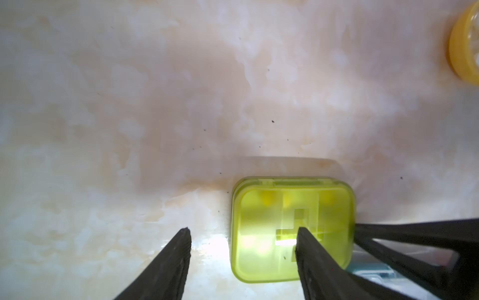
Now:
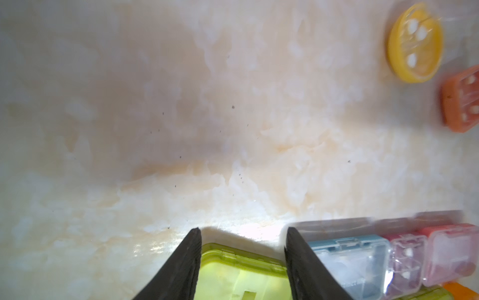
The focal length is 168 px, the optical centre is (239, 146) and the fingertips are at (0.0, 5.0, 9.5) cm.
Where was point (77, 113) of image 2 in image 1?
[129, 132]
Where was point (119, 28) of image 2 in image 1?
[167, 52]
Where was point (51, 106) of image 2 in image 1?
[107, 126]
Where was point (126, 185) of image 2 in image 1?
[170, 201]
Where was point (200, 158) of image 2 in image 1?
[240, 174]
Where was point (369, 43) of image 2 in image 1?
[424, 44]
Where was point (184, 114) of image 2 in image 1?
[225, 130]
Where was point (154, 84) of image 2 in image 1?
[196, 102]
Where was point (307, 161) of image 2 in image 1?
[353, 177]
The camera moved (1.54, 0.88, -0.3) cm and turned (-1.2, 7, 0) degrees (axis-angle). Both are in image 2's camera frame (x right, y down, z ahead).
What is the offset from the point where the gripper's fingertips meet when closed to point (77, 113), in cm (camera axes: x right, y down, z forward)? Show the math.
Same point in image 1: (129, 132)
Lens distortion: small
Corrected for the turn = (129, 132) rotated by (1.2, -7, 0) degrees = (97, 127)
Shift in x = 97 − 77 = 20 px
Pixels from centre = 97 − 239 = -142 px
Depth = (focal length × move right − pixels from centre × move ahead) / shift = (168 × 1.54 − (-142) × (-0.3)) / 20 = (258.72 − 42.6) / 20 = 216.12 / 20 = 10.8 cm
Right of the camera ≈ -10.5 cm
Down from the camera ≈ -1.9 cm
Offset = (right, down, depth) − fingertips = (-10.5, -1.9, 10.8) − (0.0, 5.0, 9.5) = (-10.5, -6.9, 1.3) cm
Between the fingers? no
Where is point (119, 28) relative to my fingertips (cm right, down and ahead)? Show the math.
Same point in image 1: (167, 52)
Lens distortion: small
Corrected for the turn = (167, 52) rotated by (1.2, -7, 0) degrees = (140, 41)
Shift in x = 140 − 119 = 21 px
Pixels from centre = 140 − 239 = -99 px
Depth = (focal length × move right − pixels from centre × move ahead) / shift = (168 × 1.54 − (-99) × (-0.3)) / 21 = (258.72 − 29.7) / 21 = 229.02 / 21 = 10.9 cm
Right of the camera ≈ -7.9 cm
Down from the camera ≈ -7.2 cm
Offset = (right, down, depth) − fingertips = (-7.9, -7.2, 10.9) − (0.0, 5.0, 9.5) = (-7.9, -12.2, 1.4) cm
Between the fingers? no
